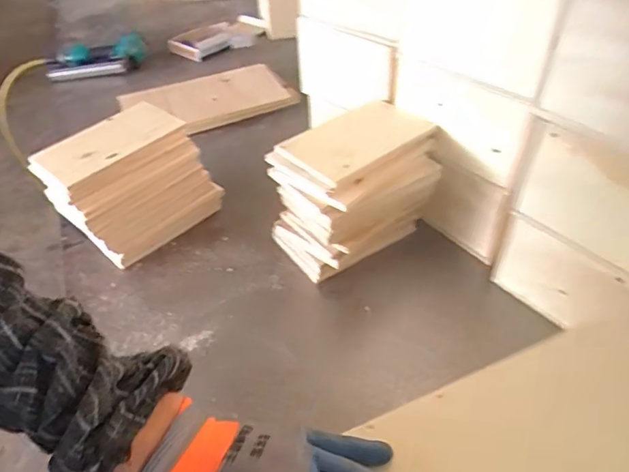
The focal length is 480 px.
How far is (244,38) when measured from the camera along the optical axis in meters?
1.339

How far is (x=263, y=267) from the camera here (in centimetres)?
70.1

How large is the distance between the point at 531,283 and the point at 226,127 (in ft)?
2.275

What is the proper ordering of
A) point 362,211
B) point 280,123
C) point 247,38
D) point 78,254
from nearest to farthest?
point 362,211
point 78,254
point 280,123
point 247,38

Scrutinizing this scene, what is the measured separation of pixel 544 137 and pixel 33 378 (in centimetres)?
50.2

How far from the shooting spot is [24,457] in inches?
51.60

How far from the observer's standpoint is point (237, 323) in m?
0.631

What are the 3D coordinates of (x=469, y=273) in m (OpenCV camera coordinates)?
(0.219, 0.052, 0.680)

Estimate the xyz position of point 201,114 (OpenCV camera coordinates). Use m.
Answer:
(-0.252, -0.270, 1.073)

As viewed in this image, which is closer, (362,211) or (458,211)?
(362,211)

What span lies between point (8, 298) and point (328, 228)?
35.8 centimetres

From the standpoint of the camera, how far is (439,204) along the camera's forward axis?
72.0 cm

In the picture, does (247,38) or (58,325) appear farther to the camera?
(247,38)

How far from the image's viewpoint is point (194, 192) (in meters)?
0.744

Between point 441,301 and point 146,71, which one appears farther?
point 146,71

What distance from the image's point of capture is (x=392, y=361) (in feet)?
1.911

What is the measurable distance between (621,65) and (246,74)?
82.7 centimetres

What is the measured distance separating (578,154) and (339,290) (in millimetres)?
335

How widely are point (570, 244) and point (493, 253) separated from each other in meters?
0.130

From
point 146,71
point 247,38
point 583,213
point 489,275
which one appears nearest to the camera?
point 583,213

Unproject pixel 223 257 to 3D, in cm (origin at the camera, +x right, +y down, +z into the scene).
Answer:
(-14.0, 3.3, 74.0)

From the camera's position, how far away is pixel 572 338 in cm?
42.8

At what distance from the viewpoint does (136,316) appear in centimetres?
65.6
